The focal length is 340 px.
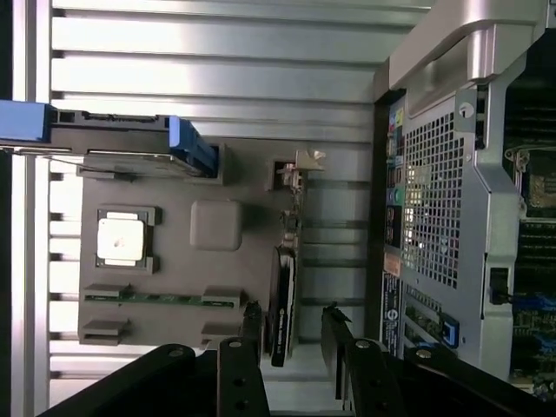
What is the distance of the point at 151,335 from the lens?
0.340m

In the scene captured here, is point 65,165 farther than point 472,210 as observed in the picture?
Yes

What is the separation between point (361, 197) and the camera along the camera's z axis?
34.5 centimetres

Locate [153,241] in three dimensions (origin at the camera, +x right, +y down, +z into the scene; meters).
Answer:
(-0.122, 0.028, 0.337)

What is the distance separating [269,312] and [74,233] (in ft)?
0.694

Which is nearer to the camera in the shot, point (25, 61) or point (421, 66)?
point (421, 66)

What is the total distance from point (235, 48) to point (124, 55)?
11.0 cm

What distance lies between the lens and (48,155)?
20.8cm

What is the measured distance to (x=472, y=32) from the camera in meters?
0.184

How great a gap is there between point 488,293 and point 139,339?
12.15 inches

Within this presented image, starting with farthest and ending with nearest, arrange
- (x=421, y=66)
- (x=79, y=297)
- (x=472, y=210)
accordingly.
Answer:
(x=79, y=297) > (x=421, y=66) > (x=472, y=210)

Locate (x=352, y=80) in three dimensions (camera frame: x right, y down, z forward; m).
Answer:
(0.075, -0.132, 0.339)

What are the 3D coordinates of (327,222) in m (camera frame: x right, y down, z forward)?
(0.051, 0.010, 0.346)

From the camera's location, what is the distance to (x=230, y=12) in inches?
13.11

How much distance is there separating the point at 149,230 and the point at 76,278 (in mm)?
92

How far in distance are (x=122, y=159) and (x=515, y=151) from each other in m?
0.348

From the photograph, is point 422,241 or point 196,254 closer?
point 422,241

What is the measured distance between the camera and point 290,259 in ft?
0.870

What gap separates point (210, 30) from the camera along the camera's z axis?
33.3 centimetres

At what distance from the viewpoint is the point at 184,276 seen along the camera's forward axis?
1.114 feet

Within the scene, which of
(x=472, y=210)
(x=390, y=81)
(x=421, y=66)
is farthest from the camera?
(x=390, y=81)

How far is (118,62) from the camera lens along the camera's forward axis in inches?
13.12
